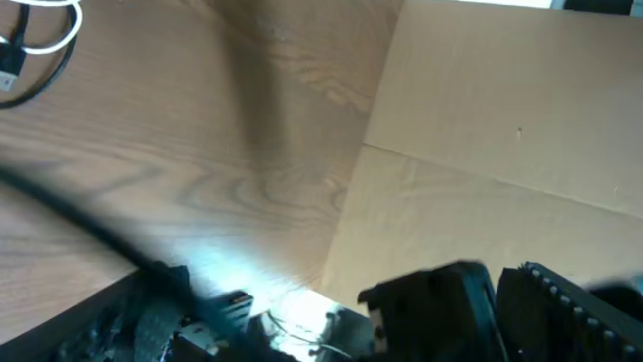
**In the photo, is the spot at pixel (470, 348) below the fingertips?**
Yes.

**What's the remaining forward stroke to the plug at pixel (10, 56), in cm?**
21.8 centimetres ahead.

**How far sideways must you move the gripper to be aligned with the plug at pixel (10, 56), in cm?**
It's 25.2 centimetres to the left.

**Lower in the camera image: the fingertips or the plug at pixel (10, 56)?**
In the camera image, the fingertips appear lower than the plug at pixel (10, 56).

